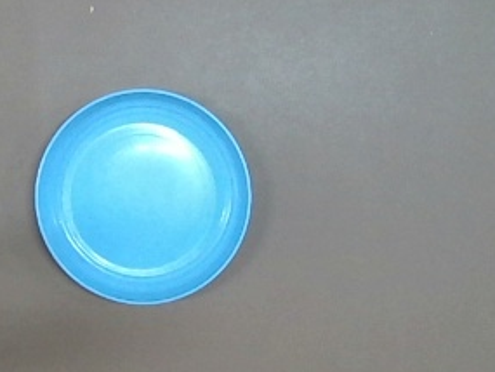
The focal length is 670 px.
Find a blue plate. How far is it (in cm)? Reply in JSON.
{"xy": [143, 176], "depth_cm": 62.3}
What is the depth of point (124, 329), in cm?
64.9
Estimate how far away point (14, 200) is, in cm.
63.5
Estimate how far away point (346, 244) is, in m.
0.64
